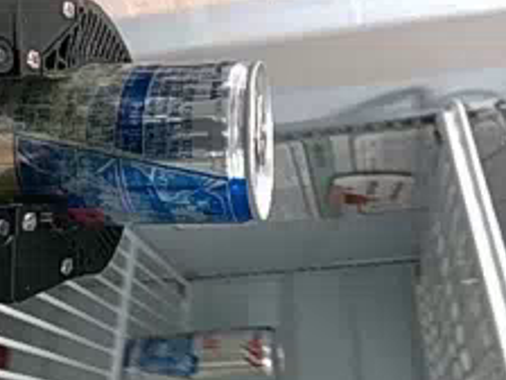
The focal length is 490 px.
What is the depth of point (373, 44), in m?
0.284
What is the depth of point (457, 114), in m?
0.288
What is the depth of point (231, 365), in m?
0.403
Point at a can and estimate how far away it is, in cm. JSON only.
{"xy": [213, 360], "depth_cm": 40.6}
